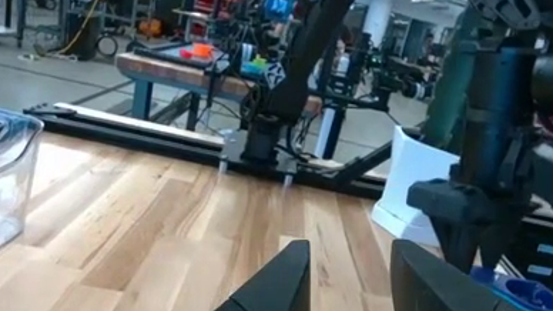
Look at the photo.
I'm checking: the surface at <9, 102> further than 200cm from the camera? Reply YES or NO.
YES
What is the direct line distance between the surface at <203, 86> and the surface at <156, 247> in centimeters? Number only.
133.2
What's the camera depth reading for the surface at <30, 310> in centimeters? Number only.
36.2
